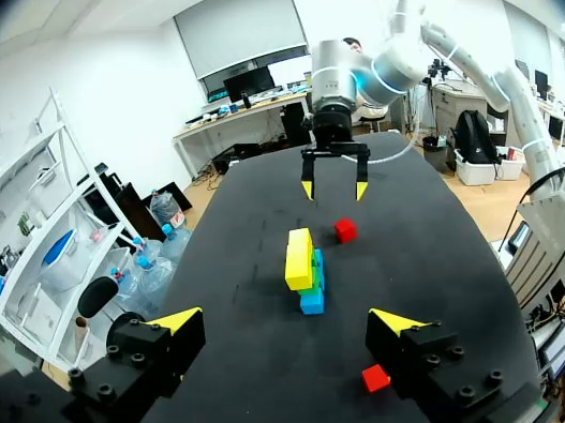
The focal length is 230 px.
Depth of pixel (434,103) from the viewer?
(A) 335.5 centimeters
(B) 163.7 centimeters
B
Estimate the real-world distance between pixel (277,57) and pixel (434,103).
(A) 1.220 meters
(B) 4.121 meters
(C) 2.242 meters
C
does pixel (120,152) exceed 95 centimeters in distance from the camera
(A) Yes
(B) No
A
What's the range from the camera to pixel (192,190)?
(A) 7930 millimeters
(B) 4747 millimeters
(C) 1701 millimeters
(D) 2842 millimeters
D
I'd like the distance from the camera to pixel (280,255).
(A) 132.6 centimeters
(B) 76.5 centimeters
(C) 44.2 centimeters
C
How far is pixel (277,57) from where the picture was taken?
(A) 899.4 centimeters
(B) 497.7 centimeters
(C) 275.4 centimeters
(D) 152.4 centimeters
C
